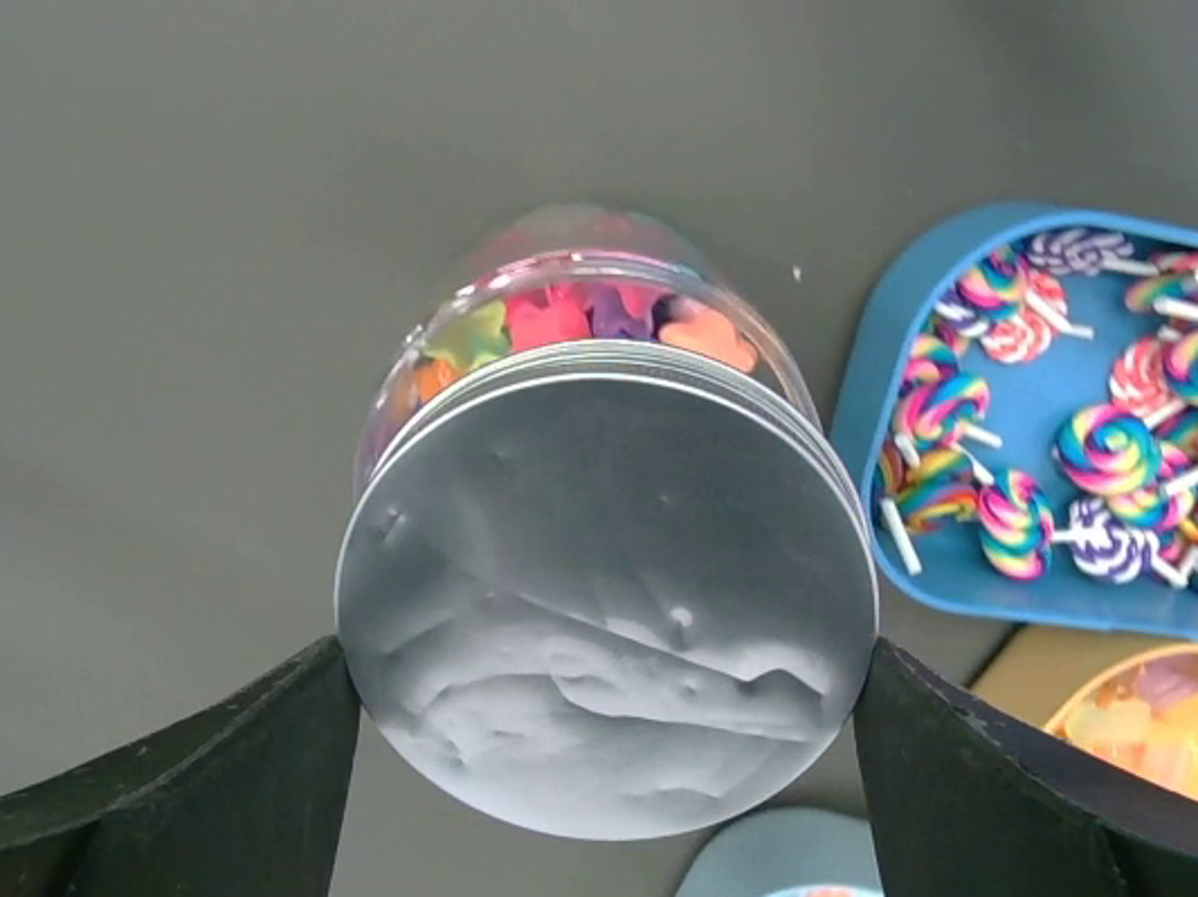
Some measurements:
10 cm of clearance, enough for the round lid? Yep.
What's the distance from my viewpoint to the round lid in cm? Answer in a sentence. I'd estimate 12.7 cm.
